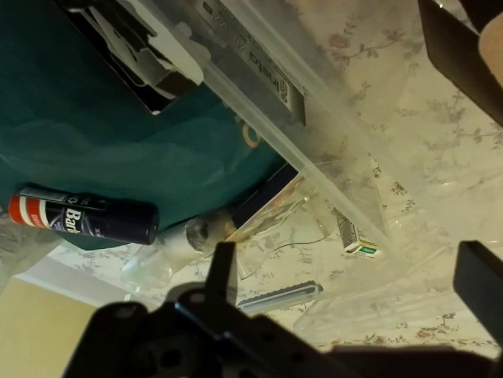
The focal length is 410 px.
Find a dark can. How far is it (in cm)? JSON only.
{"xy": [85, 214], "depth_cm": 36.5}
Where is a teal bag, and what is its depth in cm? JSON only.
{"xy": [25, 104], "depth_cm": 27.0}
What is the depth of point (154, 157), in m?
0.323
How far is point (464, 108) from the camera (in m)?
0.542
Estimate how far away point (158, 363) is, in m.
0.112
